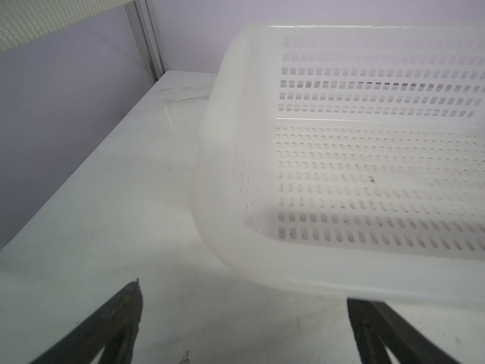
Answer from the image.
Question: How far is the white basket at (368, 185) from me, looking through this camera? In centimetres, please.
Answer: 21.1

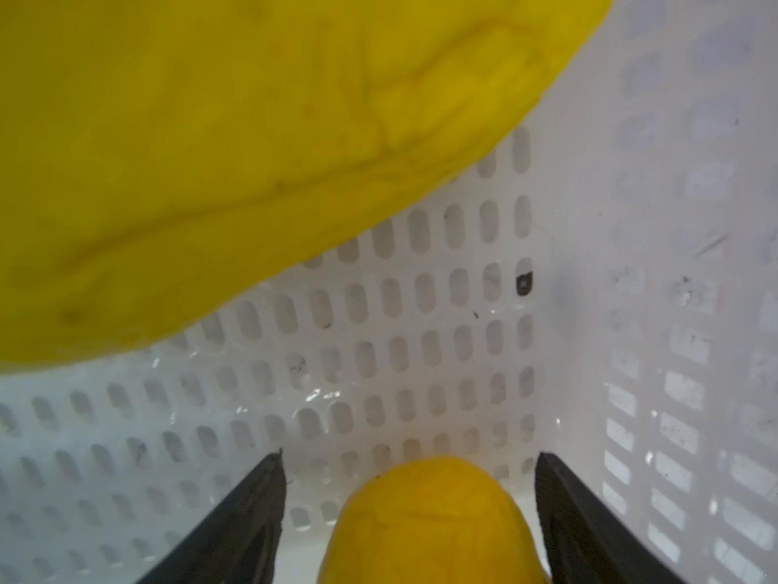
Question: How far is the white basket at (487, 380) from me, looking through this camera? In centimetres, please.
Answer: 10.6

